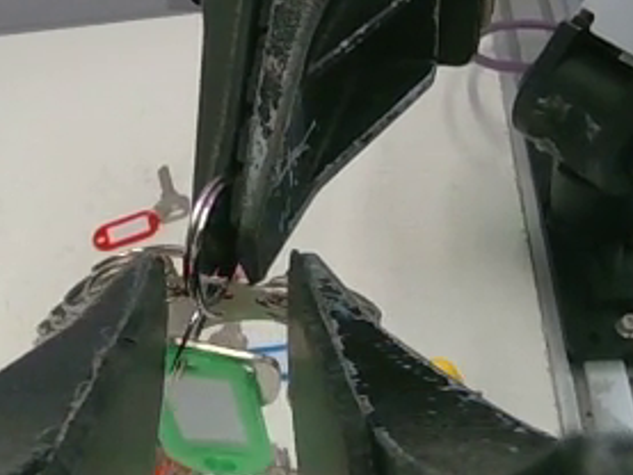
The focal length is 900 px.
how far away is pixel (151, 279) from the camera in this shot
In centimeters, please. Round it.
13

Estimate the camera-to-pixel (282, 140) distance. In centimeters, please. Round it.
15

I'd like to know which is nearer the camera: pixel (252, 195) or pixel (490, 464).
pixel (490, 464)

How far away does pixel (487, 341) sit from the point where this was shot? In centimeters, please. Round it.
54

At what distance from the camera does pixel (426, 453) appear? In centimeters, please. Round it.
7

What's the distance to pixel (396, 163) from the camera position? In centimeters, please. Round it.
63

